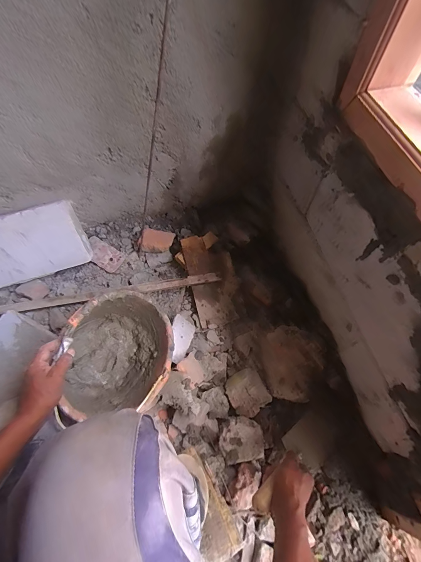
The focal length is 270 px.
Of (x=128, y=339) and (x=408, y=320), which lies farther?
(x=128, y=339)

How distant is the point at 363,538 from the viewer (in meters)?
0.58

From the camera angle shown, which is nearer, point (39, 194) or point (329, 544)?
point (329, 544)

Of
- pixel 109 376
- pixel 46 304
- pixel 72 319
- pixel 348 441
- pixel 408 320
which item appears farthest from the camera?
pixel 46 304

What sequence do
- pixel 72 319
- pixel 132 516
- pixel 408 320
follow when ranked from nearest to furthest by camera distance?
pixel 132 516 < pixel 408 320 < pixel 72 319

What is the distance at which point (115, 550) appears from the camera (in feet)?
0.67

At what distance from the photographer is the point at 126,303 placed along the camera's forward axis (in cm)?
66.1

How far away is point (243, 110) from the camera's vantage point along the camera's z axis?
2.306 feet

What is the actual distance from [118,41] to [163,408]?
81.8 centimetres

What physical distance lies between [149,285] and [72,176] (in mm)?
364

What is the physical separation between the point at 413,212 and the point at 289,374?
45.0 centimetres

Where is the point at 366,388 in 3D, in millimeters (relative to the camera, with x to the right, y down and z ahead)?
(355, 244, 610)

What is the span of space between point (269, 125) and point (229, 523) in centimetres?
96.1

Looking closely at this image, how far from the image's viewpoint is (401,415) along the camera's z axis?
0.52m

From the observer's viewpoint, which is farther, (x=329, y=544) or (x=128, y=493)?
(x=329, y=544)

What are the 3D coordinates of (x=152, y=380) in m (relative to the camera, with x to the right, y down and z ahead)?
(-0.136, 0.236, 0.633)

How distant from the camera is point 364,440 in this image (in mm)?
617

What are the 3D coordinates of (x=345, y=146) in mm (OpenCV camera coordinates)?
(252, -250, 500)

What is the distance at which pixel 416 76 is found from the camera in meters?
0.45

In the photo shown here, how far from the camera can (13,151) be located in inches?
24.99

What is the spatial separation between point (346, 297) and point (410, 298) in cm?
18.0

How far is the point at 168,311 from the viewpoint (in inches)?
33.24

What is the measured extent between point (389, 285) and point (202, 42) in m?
0.61
